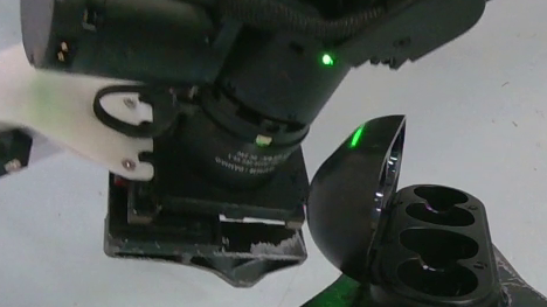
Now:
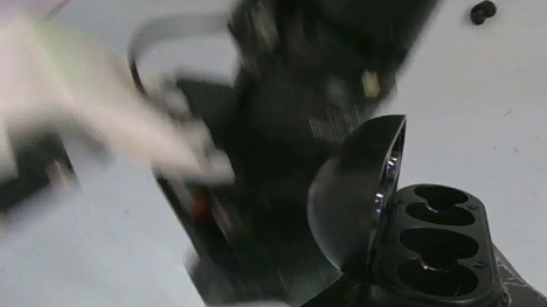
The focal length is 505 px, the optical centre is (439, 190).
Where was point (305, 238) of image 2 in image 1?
moved
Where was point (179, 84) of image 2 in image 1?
moved
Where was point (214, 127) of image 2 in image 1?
moved
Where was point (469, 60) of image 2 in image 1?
hidden
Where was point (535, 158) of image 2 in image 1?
[535, 132]
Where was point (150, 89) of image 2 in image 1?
moved
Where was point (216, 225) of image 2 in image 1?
moved
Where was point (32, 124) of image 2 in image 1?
moved
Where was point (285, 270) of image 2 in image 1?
moved
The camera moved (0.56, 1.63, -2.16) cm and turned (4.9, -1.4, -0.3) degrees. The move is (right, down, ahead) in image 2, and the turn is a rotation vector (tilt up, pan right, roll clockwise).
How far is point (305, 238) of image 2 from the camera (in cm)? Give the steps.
In image 1: it moved, so can't triangulate
Estimated depth ≈ 18.9 cm
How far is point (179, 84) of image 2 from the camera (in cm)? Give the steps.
In image 1: it moved, so can't triangulate
Estimated depth ≈ 19.7 cm
